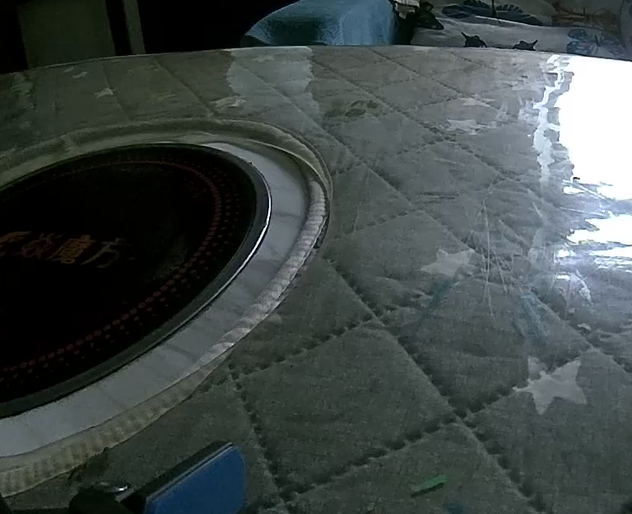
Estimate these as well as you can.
Estimate the camera's range to the spot at (21, 79). Give it in inches. Answer: 24.8
What distance separates the spot at (79, 462) from the camera? Give it in inches. Answer: 6.6
Quick one: depth of the spot at (315, 309)? Give it in inches. Answer: 8.4
Give me the range from the camera to the spot at (428, 176). Give it in inches. Answer: 11.4
